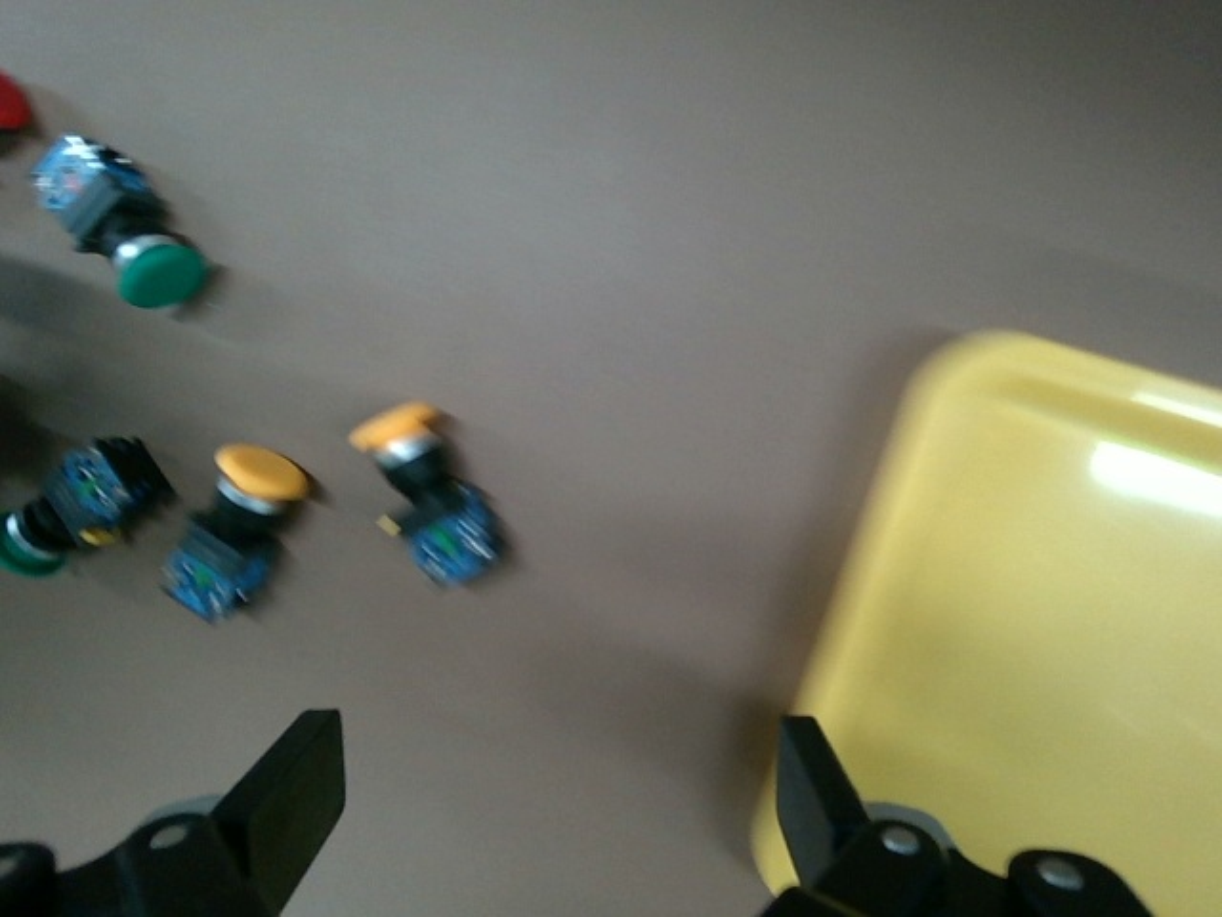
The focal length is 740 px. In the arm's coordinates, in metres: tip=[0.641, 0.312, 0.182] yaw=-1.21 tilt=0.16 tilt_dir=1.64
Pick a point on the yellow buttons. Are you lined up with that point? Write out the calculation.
Yellow buttons: pixel (239, 526)
Spot straight below the gripper: (648, 562)
Gap right in the picture ~ -0.185 m
Gap up in the picture ~ 0.020 m
Picture right, in the arm's axes = (cos(yaw), sin(yaw)) = (cos(-1.21), sin(-1.21)) = (0.353, -0.936)
Picture up, in the arm's axes = (-sin(yaw), cos(yaw)) = (0.936, 0.353)
Move = gap right * picture right + gap up * picture up = -0.185 * (0.353, -0.936) + 0.020 * (0.936, 0.353) = (-0.047, 0.180) m
Goal = tip + move = (0.641, 0.312) + (-0.047, 0.180) = (0.594, 0.492) m
Length of the move = sqrt((-0.047)**2 + 0.180**2) = 0.186 m
Lined up (within 0.02 m)? 0.186 >= 0.02, so no
